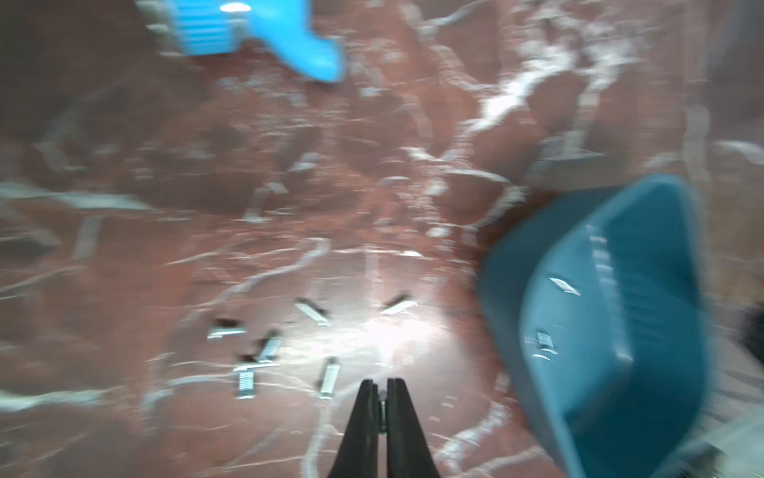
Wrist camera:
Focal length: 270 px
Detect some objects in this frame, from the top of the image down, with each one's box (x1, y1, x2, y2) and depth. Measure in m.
blue plastic tool: [166, 0, 345, 82]; 0.118 m
blue plastic bin: [479, 174, 709, 478]; 0.268 m

